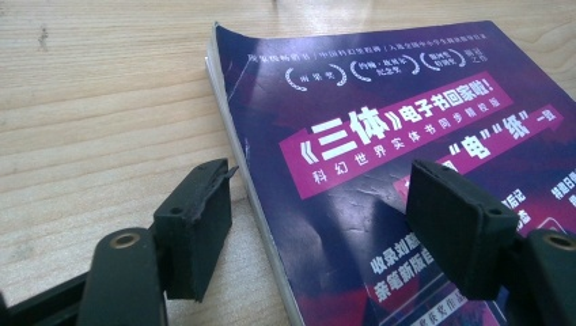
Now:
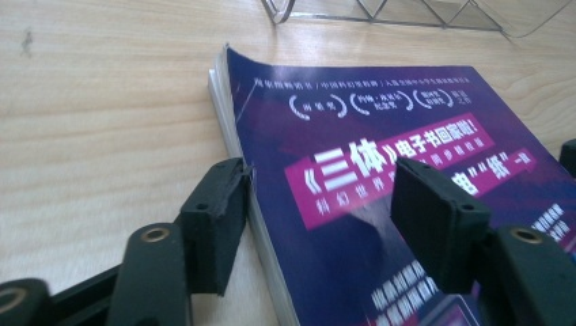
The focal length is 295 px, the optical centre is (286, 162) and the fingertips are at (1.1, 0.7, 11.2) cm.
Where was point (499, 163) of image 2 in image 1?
[517, 123]
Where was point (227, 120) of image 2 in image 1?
[221, 99]
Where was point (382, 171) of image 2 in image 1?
[384, 137]
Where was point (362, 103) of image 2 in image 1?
[363, 70]
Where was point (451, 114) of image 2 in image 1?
[463, 75]
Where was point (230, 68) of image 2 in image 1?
[220, 47]
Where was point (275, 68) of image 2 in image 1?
[269, 42]
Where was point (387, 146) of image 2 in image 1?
[390, 112]
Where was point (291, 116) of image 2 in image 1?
[287, 88]
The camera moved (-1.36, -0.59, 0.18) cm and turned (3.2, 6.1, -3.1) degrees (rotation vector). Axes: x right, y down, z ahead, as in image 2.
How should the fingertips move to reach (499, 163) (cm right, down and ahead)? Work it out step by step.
In image 1: (517, 123)
Lens distortion: small
Without the rotation = (517, 123) rotated by (-3.2, -6.1, 3.1) degrees = (470, 153)
Parallax in x = 470 - 499 = -29 px
Pixels from centre = 470 - 286 = 184 px
Depth = (focal length * move right - pixels from centre * move ahead) / parallax = (295 * (-1.36) - 184 * 0.18) / (-29) = (-401.2 - 33.12) / (-29) = -434.32 / (-29) = 15.0 cm
Right of the camera = (x - centre x) * depth / focal length = (499 - 286) * 15.0 / 295 = 10.8 cm
Down from the camera = (y - centre y) * depth / focal length = (163 - 162) * 15.0 / 295 = 0.1 cm
Offset = (right, down, depth) - fingertips = (10.8, 0.1, 15.0) - (1.1, 0.7, 11.2) = (9.7, -0.6, 3.8) cm
Would the fingertips close on that exact spot? no
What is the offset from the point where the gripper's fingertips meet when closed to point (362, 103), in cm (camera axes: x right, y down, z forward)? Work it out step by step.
In image 1: (363, 70)
Lens distortion: small
Without the rotation = (363, 70) rotated by (-3.2, -6.1, 3.1) degrees = (334, 93)
Parallax in x = 334 - 362 = -28 px
Pixels from centre = 334 - 286 = 48 px
Depth = (focal length * move right - pixels from centre * move ahead) / parallax = (295 * (-1.36) - 48 * 0.18) / (-28) = (-401.2 - 8.64) / (-28) = -409.84 / (-28) = 14.6 cm
Right of the camera = (x - centre x) * depth / focal length = (362 - 286) * 14.6 / 295 = 3.8 cm
Down from the camera = (y - centre y) * depth / focal length = (103 - 162) * 14.6 / 295 = -2.9 cm
Offset = (right, down, depth) - fingertips = (3.8, -2.9, 14.6) - (1.1, 0.7, 11.2) = (2.7, -3.6, 3.4) cm
Would the fingertips close on that exact spot? no
